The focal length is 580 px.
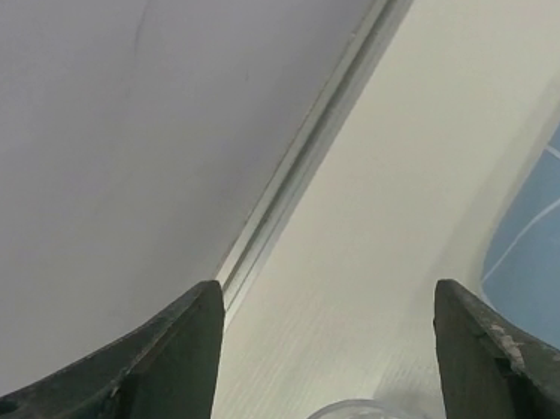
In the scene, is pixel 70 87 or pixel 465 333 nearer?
pixel 465 333

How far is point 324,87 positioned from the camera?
471mm

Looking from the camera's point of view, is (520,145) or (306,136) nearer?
(520,145)

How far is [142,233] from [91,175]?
6.5cm

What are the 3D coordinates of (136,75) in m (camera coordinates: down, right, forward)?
(-0.072, -0.076, 0.323)

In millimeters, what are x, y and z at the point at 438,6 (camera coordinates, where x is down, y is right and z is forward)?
(-144, 113, 406)

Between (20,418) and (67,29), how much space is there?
243mm

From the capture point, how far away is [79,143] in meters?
0.313

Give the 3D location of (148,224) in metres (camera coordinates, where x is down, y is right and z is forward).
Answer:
(0.010, -0.083, 0.383)

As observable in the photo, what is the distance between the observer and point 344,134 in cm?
40.7

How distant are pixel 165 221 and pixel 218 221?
0.057 metres

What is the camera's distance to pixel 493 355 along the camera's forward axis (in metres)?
0.092

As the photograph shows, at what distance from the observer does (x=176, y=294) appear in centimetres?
44.1

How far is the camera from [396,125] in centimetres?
39.3

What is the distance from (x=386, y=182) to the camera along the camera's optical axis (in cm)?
38.5

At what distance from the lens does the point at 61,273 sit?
34.3cm

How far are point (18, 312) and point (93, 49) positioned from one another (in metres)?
0.149

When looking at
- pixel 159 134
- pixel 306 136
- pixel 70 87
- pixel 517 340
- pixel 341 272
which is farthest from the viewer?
pixel 306 136

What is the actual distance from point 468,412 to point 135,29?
0.865 ft

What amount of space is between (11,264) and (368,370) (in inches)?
8.24

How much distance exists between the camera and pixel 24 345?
13.60 inches

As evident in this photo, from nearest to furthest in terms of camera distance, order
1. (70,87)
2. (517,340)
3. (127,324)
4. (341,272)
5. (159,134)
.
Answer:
(517,340)
(70,87)
(159,134)
(341,272)
(127,324)

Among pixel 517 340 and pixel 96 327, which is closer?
pixel 517 340
